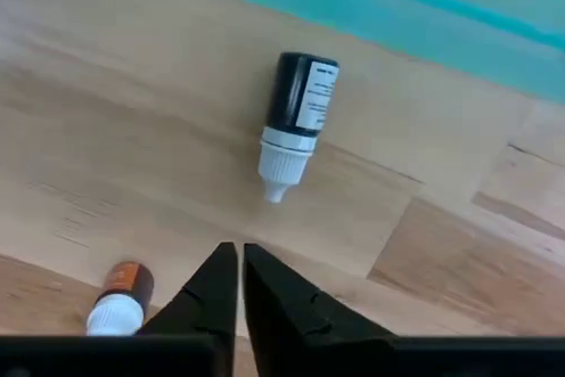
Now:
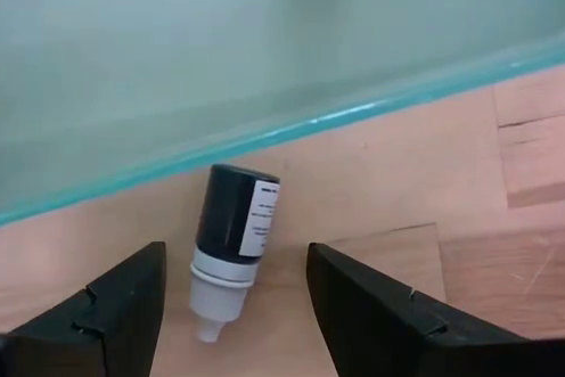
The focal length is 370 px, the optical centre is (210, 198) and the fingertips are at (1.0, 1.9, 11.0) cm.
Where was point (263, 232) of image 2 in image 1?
[319, 109]
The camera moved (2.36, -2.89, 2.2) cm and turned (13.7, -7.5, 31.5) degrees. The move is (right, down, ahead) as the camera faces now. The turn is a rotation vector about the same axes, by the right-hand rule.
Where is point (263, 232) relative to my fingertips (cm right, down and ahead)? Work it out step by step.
Match in image 1: (319, 109)
Lens distortion: small
Corrected for the turn = (319, 109) rotated by (-13.7, 7.5, -31.5) degrees = (326, 137)
Parallax in y = 137 - 232 = -95 px
Pixels from centre = 137 - 198 = -61 px
Depth = (focal length * move down - pixels from centre * move ahead) / parallax = (370 * (-2.89) - (-61) * 2.2) / (-95) = (-1069.3 - (-134.2)) / (-95) = -935.1 / (-95) = 9.8 cm
Right of the camera = (x - centre x) * depth / focal length = (263 - 210) * 9.8 / 370 = 1.4 cm
Down from the camera = (y - centre y) * depth / focal length = (232 - 198) * 9.8 / 370 = 0.9 cm
From the fingertips = (right, down, depth) - fingertips = (1.4, 0.9, 9.8) - (1.0, 1.9, 11.0) = (0.4, -1.0, -1.2) cm
Between the fingers? maybe
